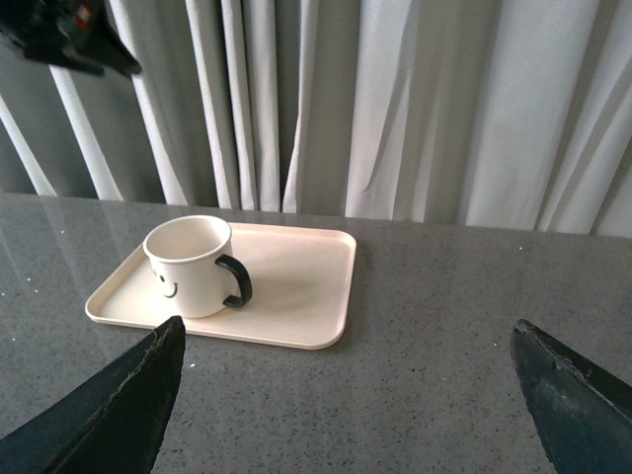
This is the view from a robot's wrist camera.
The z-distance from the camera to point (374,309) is 46 cm.
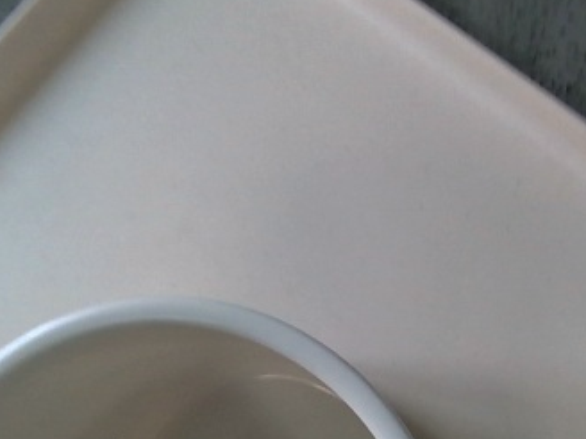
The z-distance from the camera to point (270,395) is 22 cm.
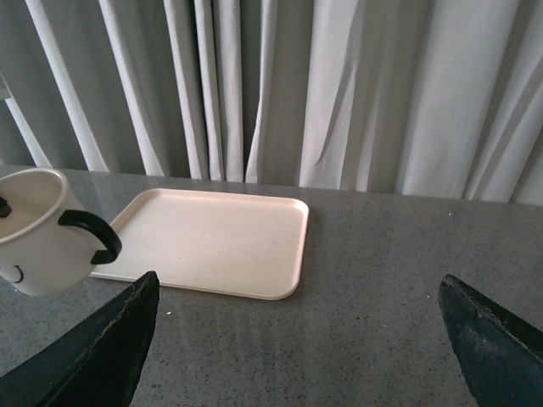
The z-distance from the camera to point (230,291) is 42 cm.
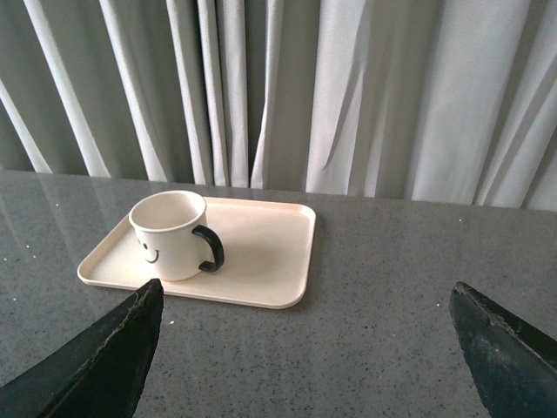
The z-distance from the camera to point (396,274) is 46 cm.
